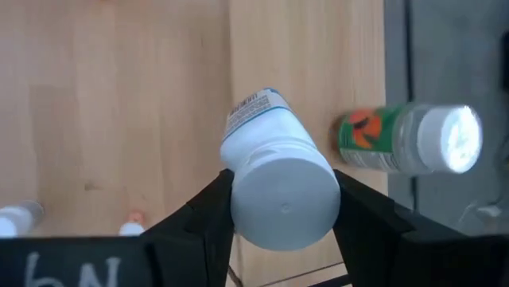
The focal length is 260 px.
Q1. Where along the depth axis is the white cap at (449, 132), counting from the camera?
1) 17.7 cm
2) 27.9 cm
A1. 1) 17.7 cm

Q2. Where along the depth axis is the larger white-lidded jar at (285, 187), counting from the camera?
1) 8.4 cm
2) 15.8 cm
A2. 1) 8.4 cm

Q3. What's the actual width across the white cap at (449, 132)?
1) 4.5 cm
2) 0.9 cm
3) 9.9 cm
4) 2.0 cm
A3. 1) 4.5 cm

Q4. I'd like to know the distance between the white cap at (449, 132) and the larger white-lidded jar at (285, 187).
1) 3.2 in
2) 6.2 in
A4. 2) 6.2 in

